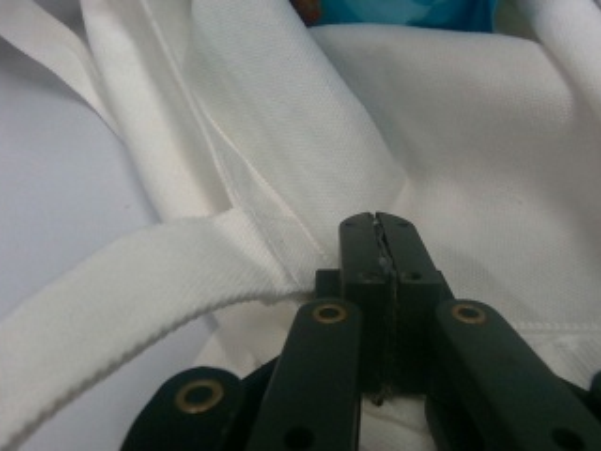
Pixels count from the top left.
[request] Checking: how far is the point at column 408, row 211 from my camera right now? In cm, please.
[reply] 15.5 cm.
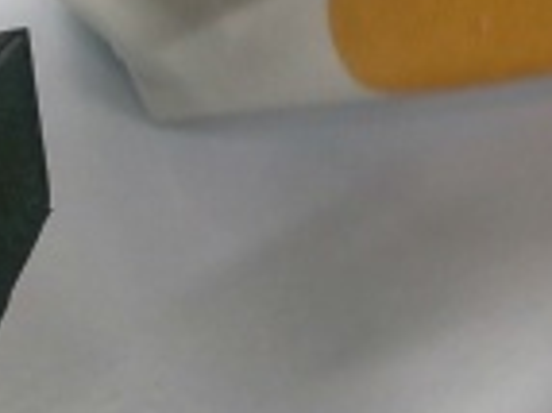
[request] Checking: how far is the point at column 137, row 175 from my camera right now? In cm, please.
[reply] 19.9 cm.
